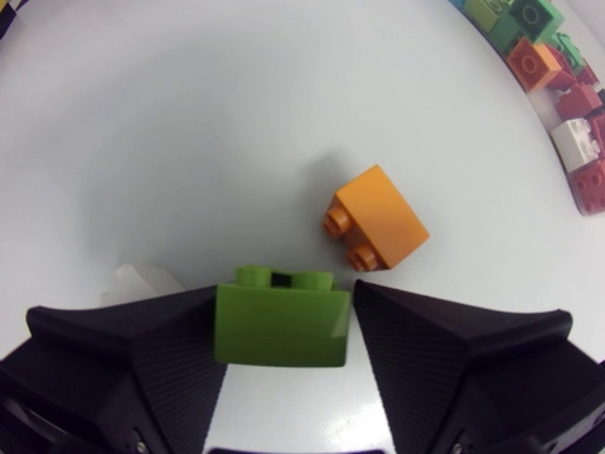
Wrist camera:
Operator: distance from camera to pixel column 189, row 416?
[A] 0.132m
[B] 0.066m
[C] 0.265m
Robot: B
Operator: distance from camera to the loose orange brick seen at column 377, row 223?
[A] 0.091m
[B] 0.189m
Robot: A
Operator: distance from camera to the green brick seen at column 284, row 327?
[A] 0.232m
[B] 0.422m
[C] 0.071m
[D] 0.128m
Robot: C
